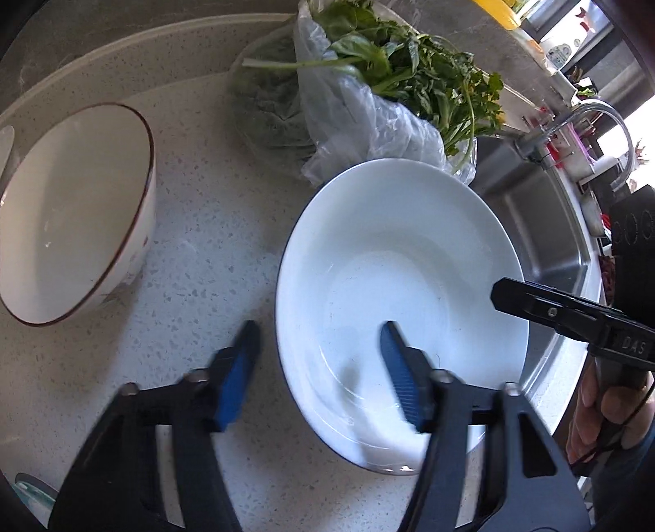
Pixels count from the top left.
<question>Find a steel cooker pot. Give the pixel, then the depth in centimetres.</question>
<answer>This image doesn't seem to have a steel cooker pot in it.</answer>
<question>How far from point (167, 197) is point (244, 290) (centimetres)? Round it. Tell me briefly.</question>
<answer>Roughly 10 cm.</answer>
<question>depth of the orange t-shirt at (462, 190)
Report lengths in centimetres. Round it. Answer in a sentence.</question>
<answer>I'd need a view that shows the orange t-shirt, and this one doesn't.</answer>
